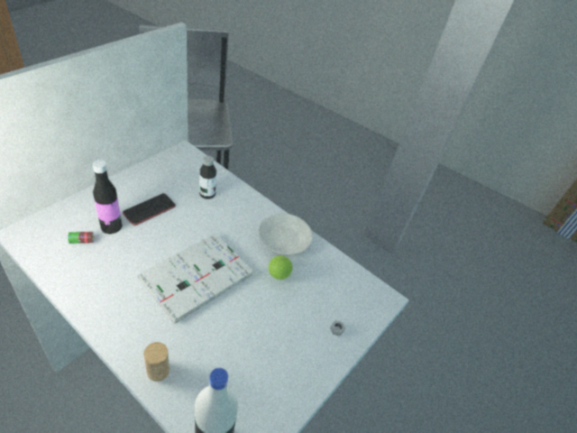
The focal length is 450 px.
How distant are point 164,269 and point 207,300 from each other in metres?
0.147

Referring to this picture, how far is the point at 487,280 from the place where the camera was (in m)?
2.466

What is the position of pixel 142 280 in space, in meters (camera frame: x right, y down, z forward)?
(-0.374, 0.163, 1.154)

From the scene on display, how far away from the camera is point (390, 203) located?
2319mm

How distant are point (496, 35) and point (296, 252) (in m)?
1.085

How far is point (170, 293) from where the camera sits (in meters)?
1.139

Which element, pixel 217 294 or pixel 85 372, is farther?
pixel 85 372

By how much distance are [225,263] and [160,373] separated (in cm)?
34.9

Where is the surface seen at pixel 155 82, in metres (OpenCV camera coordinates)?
(-0.402, -0.403, 1.358)

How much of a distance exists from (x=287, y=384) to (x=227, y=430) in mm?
256

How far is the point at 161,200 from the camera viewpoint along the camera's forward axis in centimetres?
137.3

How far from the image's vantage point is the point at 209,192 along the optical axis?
139.9 cm

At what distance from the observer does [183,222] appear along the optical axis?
4.383 ft

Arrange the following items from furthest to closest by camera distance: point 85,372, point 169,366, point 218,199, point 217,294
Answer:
point 85,372
point 218,199
point 217,294
point 169,366

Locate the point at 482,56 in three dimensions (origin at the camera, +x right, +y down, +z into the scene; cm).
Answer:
(71.5, -59.0, 169.3)

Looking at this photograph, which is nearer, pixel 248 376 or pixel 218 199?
pixel 248 376

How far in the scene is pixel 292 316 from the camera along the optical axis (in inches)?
45.95

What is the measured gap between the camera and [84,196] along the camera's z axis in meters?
1.351

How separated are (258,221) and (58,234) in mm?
564

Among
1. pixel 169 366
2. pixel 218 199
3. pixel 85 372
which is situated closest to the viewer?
pixel 169 366

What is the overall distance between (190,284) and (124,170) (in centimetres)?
51.7

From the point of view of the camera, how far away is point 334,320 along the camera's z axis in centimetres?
115.7
